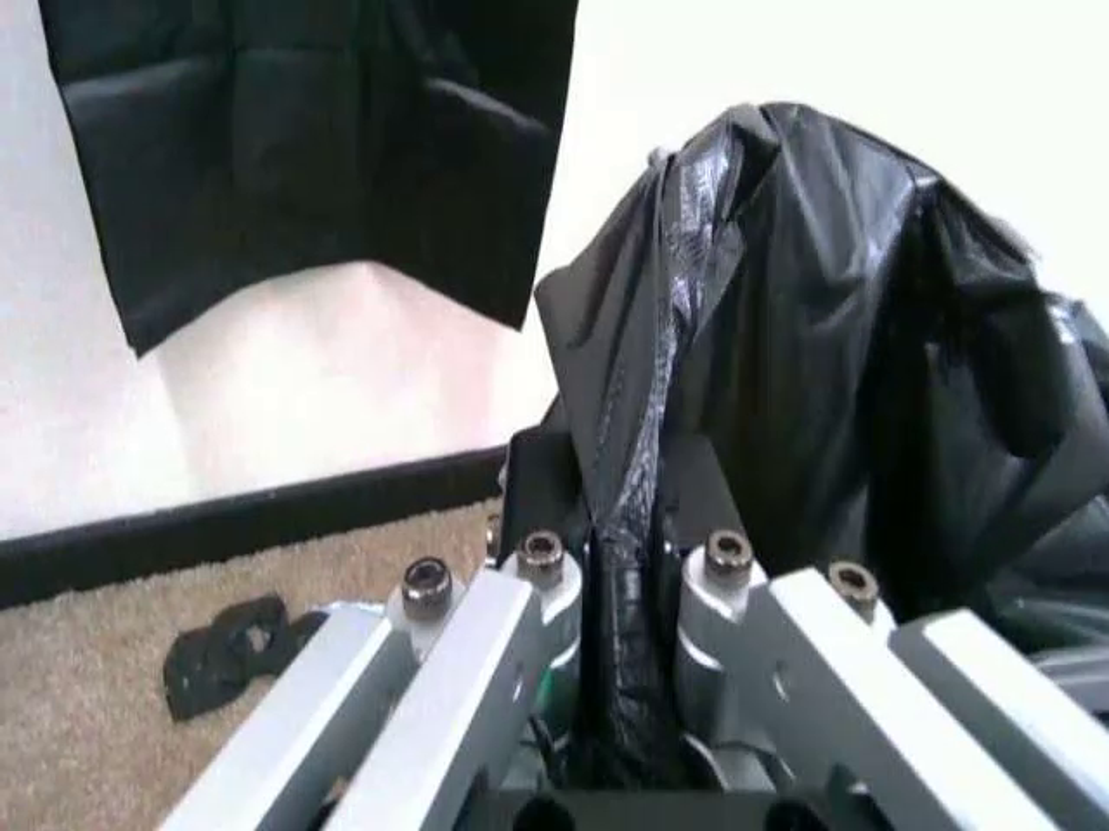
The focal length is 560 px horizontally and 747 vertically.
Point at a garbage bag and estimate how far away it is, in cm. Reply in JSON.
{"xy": [260, 139], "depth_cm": 34.1}
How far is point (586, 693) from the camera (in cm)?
9.6
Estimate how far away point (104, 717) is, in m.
0.399
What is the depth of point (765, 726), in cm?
7.8
